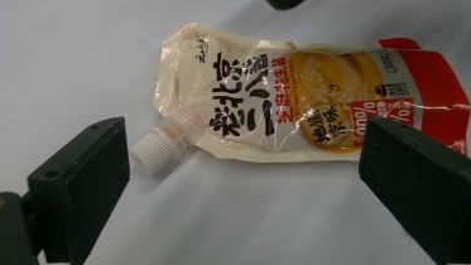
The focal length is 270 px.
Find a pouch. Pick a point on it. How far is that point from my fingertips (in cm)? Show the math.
Where the fingertips would meet: at (239, 129), depth ≈ 11.2 cm
Pouch: at (299, 105), depth ≈ 13.9 cm
Forward = object depth - fingertip depth = 13.9 - 11.2 = 2.7 cm
Right of the fingertips ≈ 3.3 cm
Down from the fingertips ≈ -1.1 cm
Distance = sqrt(forward^2 + right^2 + down^2) = sqrt(2.7^2 + 3.3^2 + (-1.1)^2) = 4.4 cm
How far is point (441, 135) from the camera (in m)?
0.136
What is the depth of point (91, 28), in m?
0.197
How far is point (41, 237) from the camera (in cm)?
6.5
